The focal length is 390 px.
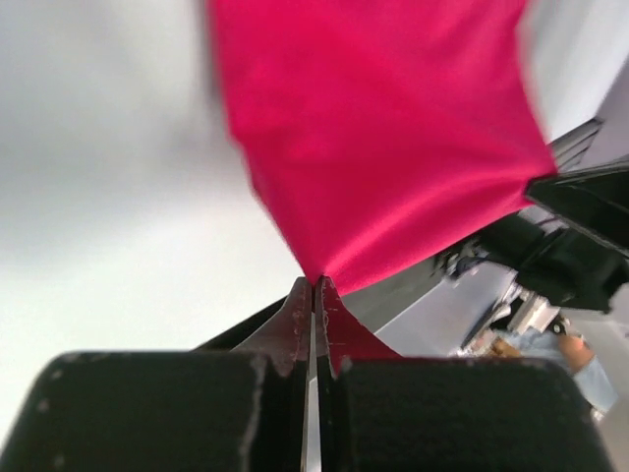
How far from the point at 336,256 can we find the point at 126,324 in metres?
0.12

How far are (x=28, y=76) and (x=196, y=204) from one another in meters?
0.08

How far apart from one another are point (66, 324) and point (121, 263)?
0.126 ft

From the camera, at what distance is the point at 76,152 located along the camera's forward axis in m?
0.14

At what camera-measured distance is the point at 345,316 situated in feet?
0.33

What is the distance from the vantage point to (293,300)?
0.377ft

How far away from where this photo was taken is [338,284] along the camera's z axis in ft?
0.52

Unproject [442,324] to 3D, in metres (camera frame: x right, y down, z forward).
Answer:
(0.218, 0.148, 0.670)

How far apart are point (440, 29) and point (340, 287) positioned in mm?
155

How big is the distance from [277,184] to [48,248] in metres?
0.10

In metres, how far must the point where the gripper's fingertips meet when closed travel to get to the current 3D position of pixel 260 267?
0.11

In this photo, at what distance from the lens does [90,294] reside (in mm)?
177

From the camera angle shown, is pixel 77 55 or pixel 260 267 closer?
pixel 77 55

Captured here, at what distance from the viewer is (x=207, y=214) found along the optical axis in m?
0.20

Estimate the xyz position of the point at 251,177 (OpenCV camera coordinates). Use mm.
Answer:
(-31, -28, 176)

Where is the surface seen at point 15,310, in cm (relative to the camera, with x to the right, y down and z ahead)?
(-12.5, 2.9, 15.7)

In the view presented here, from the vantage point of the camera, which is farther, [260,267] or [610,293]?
[610,293]

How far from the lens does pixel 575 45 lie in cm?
37.6

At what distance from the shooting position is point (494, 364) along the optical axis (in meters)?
0.03

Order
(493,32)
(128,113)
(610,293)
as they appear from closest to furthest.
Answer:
(128,113) → (493,32) → (610,293)

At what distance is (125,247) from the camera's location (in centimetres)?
17.5

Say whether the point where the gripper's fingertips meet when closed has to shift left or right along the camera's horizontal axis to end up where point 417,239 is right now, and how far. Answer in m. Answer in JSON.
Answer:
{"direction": "right", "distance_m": 0.052}

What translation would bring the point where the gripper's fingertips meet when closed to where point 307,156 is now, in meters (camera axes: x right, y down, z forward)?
(-0.003, -0.056, 0.032)

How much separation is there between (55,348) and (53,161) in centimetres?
9.7

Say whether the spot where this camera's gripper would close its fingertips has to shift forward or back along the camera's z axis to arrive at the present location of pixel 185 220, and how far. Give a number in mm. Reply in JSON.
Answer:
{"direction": "forward", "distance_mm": 39}

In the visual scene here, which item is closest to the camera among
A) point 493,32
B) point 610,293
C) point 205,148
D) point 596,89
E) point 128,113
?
point 128,113

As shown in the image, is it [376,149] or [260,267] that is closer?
[376,149]
